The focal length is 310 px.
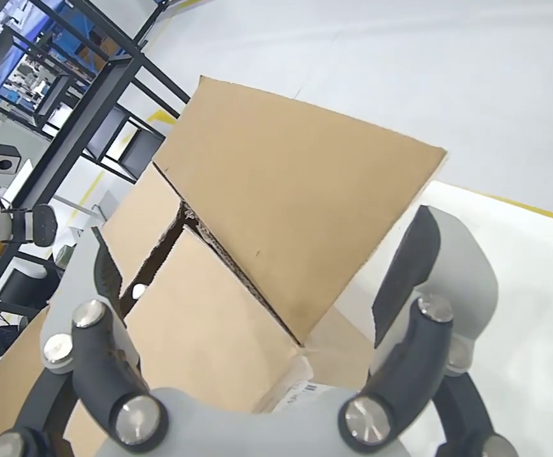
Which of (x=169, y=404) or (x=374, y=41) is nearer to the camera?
(x=169, y=404)

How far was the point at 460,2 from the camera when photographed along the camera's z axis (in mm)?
1116

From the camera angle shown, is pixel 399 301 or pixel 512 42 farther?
pixel 512 42

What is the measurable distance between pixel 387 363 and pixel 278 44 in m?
2.035

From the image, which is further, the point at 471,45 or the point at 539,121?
the point at 471,45

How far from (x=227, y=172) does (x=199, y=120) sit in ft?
0.339

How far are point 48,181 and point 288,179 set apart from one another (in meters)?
0.853

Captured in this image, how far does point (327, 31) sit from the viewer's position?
1548 millimetres

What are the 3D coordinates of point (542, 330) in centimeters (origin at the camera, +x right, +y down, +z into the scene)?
(19.0, 7.4, 22.2)

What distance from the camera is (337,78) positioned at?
1344 mm

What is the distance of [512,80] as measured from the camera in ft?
2.916

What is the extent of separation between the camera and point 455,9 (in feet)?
3.664

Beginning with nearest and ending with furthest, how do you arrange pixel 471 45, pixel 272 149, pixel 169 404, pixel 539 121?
pixel 169 404 < pixel 272 149 < pixel 539 121 < pixel 471 45

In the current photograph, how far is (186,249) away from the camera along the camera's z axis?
0.225m

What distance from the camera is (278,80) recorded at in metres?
1.606

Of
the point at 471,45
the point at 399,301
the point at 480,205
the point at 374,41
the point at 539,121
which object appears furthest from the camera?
the point at 374,41

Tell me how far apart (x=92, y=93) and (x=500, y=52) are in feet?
4.562

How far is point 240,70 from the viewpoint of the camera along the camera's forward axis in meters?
1.901

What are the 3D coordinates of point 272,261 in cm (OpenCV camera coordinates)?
(-0.3, 2.1, 17.9)

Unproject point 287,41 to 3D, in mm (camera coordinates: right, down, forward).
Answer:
(55, -1091, 1736)

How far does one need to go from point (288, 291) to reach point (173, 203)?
0.533 ft

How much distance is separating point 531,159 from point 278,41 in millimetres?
1545

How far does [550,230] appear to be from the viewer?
23.8cm
